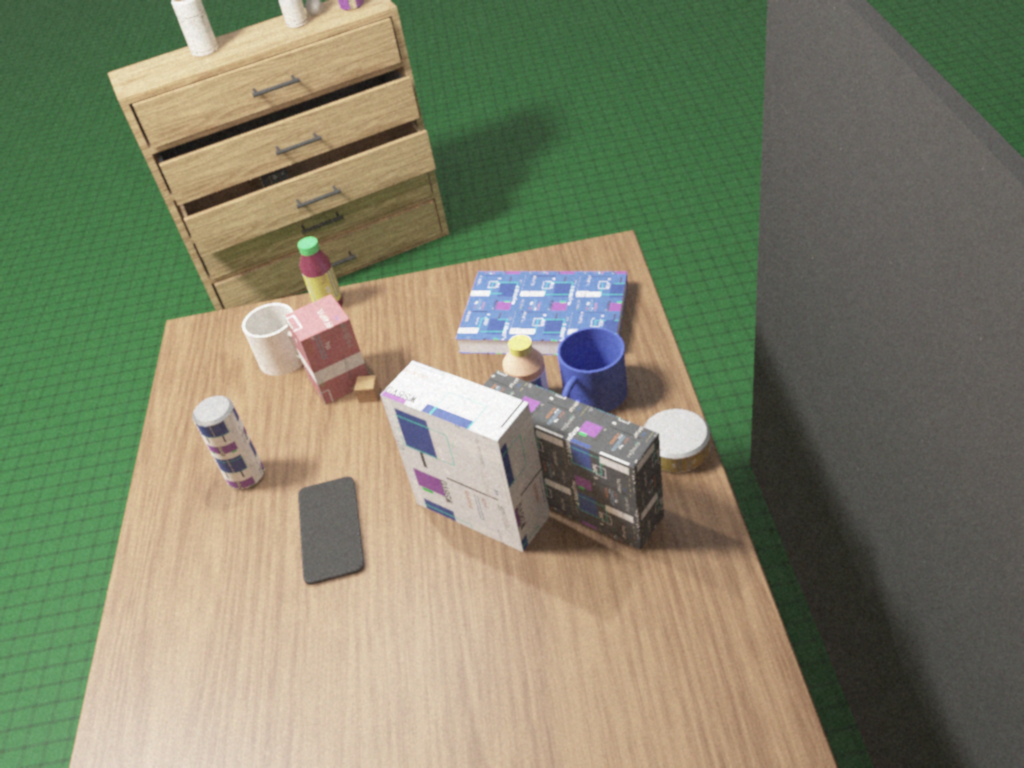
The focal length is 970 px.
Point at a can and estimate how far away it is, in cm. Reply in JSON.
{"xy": [228, 442], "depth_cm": 124.7}
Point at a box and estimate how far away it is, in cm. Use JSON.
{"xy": [469, 453], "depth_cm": 108.4}
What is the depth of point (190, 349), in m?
1.550
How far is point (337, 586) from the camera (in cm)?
117.4
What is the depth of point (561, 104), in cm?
331.4
